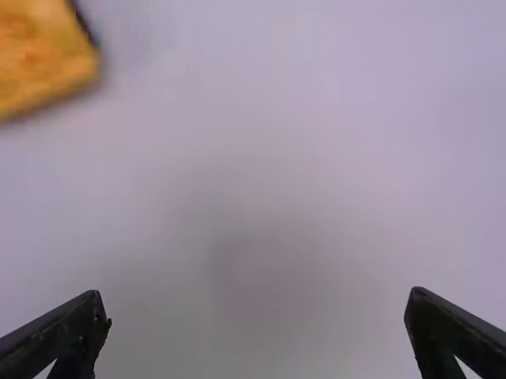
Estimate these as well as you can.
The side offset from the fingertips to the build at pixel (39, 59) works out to 79 mm left.
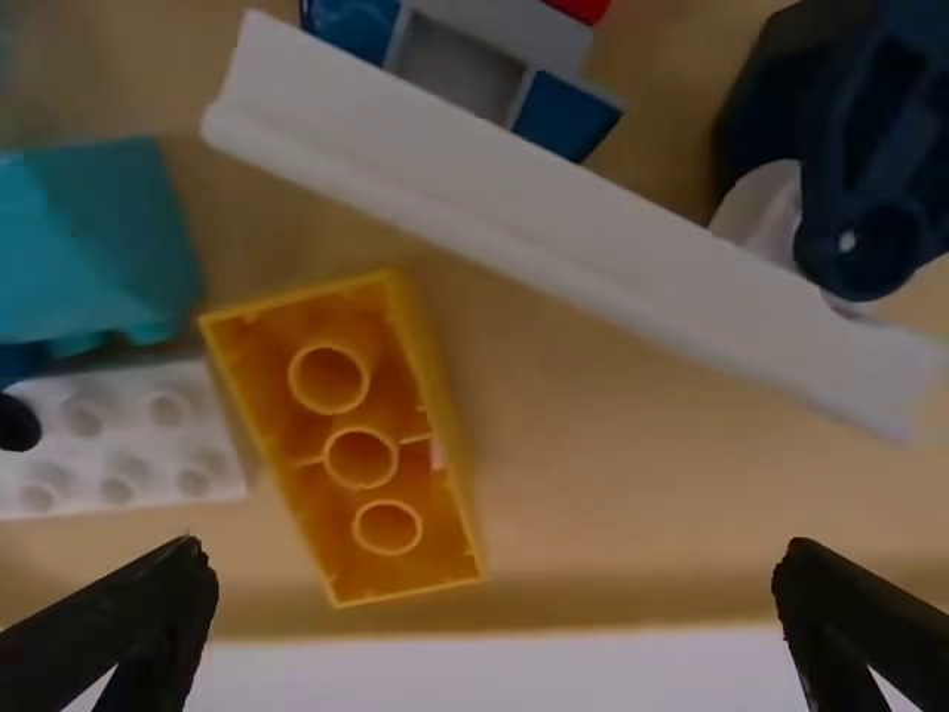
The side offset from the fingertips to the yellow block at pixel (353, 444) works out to 26 mm left.
